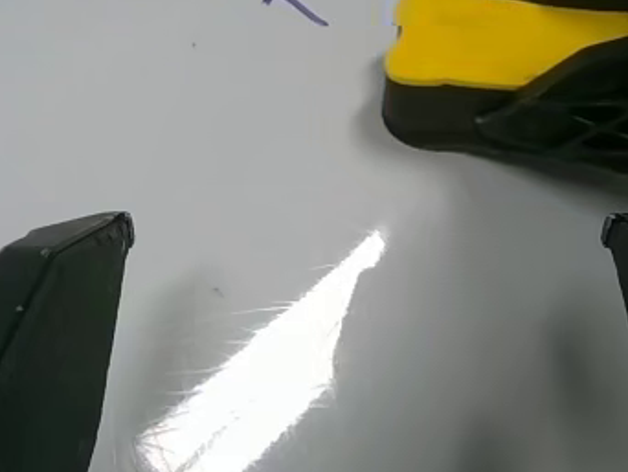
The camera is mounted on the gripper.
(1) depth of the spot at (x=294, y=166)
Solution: 162 millimetres
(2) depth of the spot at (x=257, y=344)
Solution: 131 millimetres
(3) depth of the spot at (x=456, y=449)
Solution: 124 millimetres
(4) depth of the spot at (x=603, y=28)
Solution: 159 millimetres
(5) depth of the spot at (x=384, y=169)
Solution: 167 millimetres
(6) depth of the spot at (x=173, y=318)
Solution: 132 millimetres
